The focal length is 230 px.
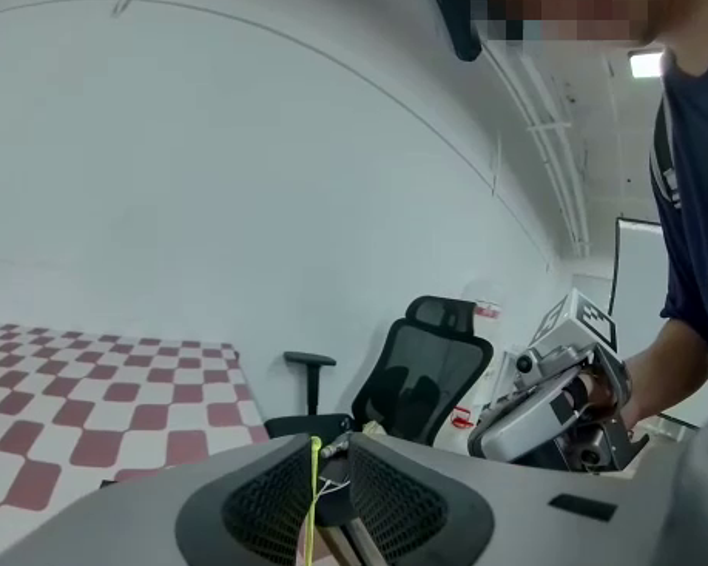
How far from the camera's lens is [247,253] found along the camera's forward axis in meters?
0.81

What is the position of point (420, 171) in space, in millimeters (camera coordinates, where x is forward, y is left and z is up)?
(1287, -382, 639)

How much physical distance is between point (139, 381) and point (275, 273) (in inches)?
23.41

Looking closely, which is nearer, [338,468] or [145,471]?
[145,471]

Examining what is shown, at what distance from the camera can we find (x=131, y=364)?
1.357 feet

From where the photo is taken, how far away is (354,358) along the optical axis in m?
1.13

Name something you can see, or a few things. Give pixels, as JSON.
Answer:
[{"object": "thin yellow-green stick", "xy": [310, 517]}]

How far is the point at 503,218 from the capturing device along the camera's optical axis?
1.97 metres

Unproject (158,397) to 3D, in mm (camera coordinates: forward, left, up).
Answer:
(336, 392, -221)

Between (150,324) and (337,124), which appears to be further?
(337,124)

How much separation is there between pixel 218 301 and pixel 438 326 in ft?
3.05

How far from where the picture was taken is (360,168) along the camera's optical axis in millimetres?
1056

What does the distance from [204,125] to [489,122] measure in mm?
2216

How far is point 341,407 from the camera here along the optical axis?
3.677ft

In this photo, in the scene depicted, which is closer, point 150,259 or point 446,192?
point 150,259

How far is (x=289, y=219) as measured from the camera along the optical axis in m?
0.89

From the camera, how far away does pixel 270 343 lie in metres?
0.88

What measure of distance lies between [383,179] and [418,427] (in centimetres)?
113.2
